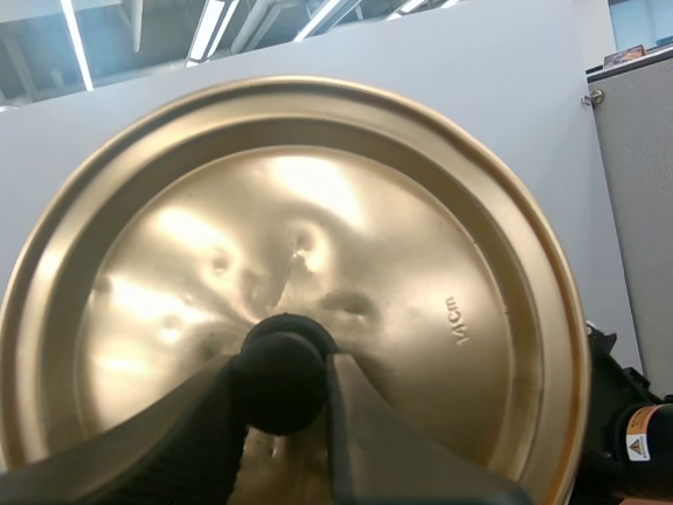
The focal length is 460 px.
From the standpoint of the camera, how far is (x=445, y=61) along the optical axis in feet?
1.820

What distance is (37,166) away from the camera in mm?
385

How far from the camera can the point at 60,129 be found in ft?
1.278

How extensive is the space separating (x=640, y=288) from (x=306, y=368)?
30.34 inches

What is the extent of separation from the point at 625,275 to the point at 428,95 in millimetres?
456

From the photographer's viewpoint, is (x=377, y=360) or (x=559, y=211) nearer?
(x=377, y=360)

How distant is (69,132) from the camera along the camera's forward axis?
0.393 metres

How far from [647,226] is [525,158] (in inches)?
8.76

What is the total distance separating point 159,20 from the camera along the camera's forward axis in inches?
149.02

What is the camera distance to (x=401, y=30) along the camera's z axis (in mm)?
526

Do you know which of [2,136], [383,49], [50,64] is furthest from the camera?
[50,64]

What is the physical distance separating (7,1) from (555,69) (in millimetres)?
4142

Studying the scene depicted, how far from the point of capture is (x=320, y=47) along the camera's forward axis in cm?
48.5

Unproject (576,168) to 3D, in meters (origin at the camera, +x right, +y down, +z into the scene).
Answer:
(0.347, -0.121, 0.658)

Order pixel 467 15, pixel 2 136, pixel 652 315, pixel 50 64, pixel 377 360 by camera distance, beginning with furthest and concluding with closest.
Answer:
pixel 50 64
pixel 652 315
pixel 467 15
pixel 2 136
pixel 377 360

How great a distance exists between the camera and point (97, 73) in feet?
11.975

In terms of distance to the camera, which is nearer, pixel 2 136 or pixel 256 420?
pixel 256 420

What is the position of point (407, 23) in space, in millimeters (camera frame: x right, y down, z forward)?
(82, -265, 529)

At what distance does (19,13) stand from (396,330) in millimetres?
4388

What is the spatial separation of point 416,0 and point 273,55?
4.134m

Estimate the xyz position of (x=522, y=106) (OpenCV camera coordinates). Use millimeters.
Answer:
(248, -194, 608)

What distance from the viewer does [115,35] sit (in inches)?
144.18

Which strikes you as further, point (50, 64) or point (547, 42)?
point (50, 64)
